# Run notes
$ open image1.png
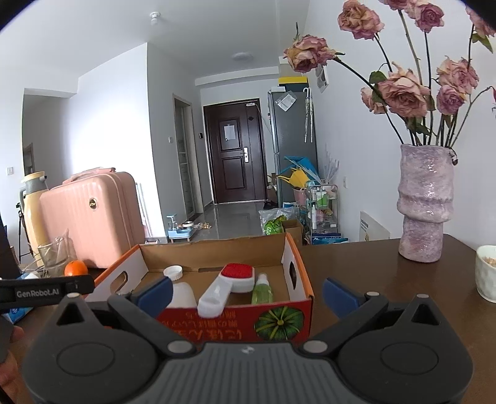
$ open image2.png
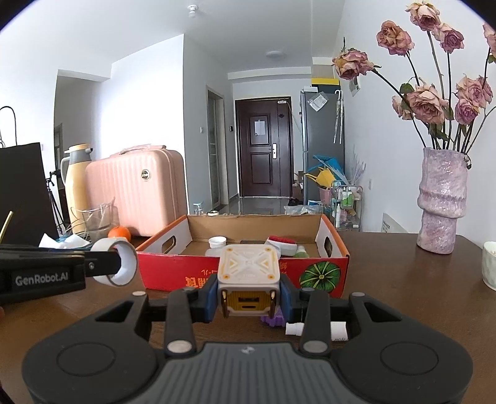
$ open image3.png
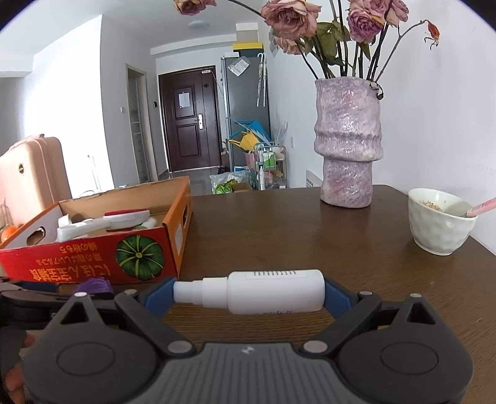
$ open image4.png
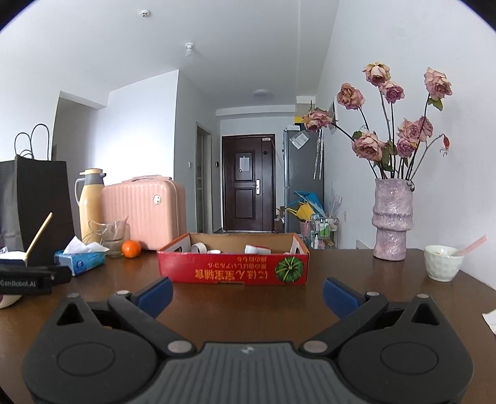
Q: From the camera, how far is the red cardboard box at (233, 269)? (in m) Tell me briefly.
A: About 0.5 metres.
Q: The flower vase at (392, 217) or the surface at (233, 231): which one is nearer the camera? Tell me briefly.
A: the flower vase at (392, 217)
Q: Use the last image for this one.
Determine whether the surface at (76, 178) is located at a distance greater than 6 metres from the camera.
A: no
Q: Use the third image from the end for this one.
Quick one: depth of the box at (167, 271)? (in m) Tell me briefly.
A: It's about 0.3 metres away.
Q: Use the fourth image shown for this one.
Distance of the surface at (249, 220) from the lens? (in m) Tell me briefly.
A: Estimated at 5.1 metres.
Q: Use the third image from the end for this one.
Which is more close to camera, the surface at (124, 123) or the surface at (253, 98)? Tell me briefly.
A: The surface at (124, 123) is closer.
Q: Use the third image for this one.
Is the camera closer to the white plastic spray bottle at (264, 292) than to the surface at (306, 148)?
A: yes
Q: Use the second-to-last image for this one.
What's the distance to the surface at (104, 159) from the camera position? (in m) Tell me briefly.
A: Maybe 2.3 metres.
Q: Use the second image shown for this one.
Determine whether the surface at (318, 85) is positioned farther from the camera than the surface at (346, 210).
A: yes
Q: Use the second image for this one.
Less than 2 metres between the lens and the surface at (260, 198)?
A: no
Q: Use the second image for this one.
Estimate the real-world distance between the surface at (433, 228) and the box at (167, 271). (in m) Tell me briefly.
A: 0.6 metres
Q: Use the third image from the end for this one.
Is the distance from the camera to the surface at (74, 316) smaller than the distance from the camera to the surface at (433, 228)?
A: yes
